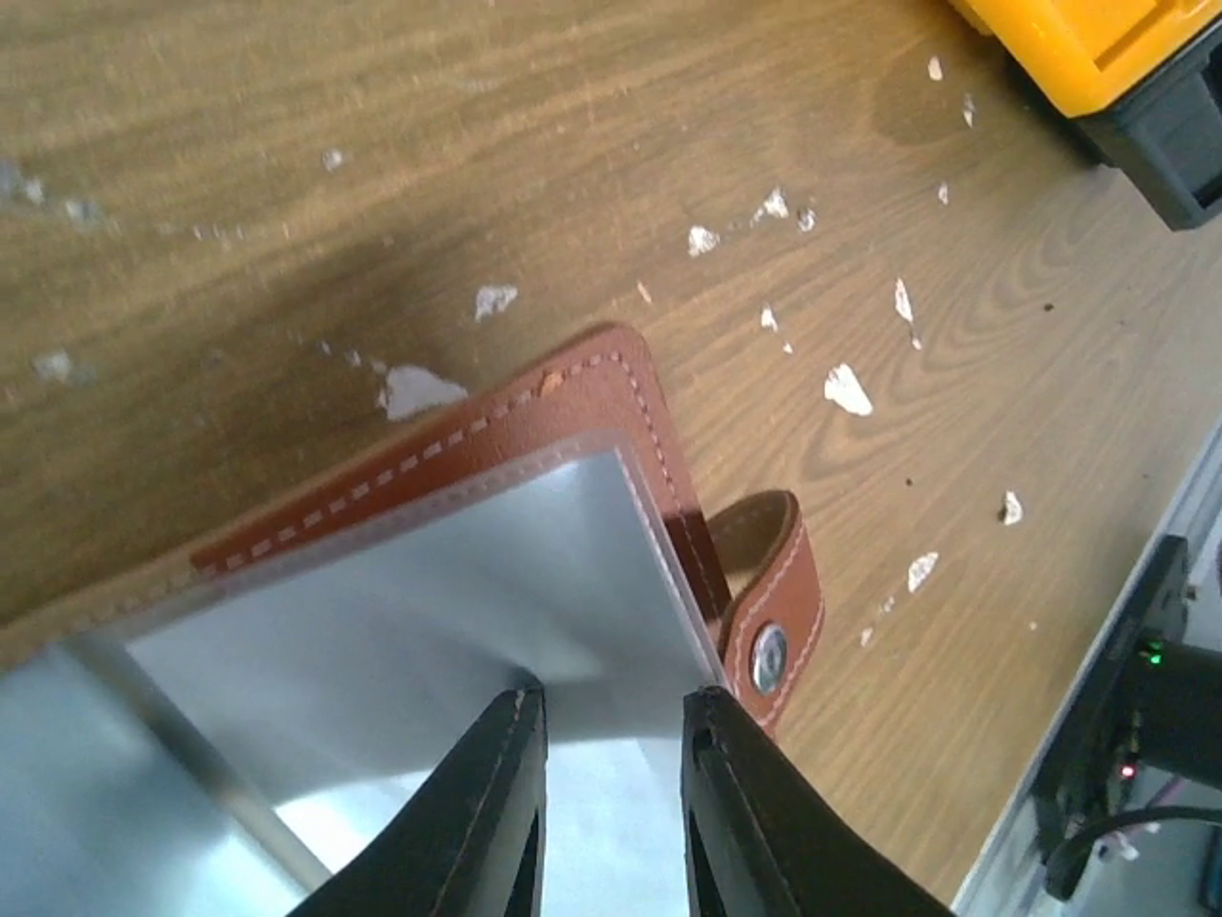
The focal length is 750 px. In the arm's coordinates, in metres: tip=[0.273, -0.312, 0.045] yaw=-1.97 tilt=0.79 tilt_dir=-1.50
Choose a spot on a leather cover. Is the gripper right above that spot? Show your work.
Leather cover: pixel (596, 383)
Where the gripper would land: (571, 713)
Gap right in the picture: about 0.005 m
Gap up in the picture: about 0.044 m
Picture right, in the arm's axes = (cos(yaw), sin(yaw)) = (cos(-1.97), sin(-1.97)) = (-0.389, -0.921)
Picture up, in the arm's axes = (-sin(yaw), cos(yaw)) = (0.921, -0.389)
Move = gap right * picture right + gap up * picture up = 0.005 * (-0.389, -0.921) + 0.044 * (0.921, -0.389) = (0.039, -0.022) m
Goal = tip + move = (0.273, -0.312) + (0.039, -0.022) = (0.312, -0.334) m
Distance to move = sqrt(0.039^2 + (-0.022)^2) = 0.045 m
Lined up (within 0.02 m)? 0.045 >= 0.02, so no
